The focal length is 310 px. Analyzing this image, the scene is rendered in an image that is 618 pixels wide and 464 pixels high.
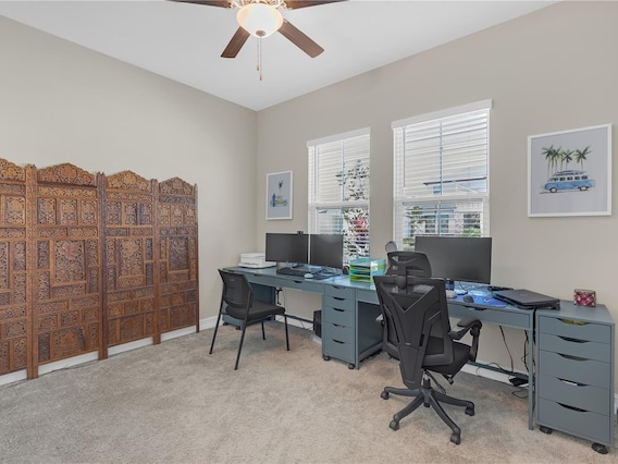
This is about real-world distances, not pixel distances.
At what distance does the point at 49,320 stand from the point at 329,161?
335 cm

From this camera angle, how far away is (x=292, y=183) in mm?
4376

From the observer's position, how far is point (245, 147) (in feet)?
15.4

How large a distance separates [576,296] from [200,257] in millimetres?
3879

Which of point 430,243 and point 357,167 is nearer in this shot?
point 430,243

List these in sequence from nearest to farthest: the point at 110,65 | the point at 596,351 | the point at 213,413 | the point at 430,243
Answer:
1. the point at 596,351
2. the point at 213,413
3. the point at 430,243
4. the point at 110,65

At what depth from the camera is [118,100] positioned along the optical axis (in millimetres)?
3439

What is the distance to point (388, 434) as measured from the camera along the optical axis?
6.59ft

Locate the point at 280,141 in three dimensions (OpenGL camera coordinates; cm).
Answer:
(-41, 132, -455)

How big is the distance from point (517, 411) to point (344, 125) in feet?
10.6

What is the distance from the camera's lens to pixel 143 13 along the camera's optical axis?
2.68m

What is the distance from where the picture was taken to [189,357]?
10.7 ft

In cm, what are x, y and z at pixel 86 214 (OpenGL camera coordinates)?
(-220, 18, -317)

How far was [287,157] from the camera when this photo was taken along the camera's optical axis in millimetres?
4456

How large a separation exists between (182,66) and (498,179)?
3495 mm

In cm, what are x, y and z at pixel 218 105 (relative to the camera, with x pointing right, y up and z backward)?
(-125, 175, -435)

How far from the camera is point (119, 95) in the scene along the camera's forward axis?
345 cm

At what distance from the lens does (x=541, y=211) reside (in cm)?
249

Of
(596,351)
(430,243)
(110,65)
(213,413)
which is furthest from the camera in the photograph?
(110,65)

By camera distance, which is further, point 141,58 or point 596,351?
point 141,58

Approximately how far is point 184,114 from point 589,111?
4.10 m

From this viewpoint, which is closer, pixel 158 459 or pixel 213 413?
pixel 158 459

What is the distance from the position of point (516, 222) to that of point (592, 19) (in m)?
1.60
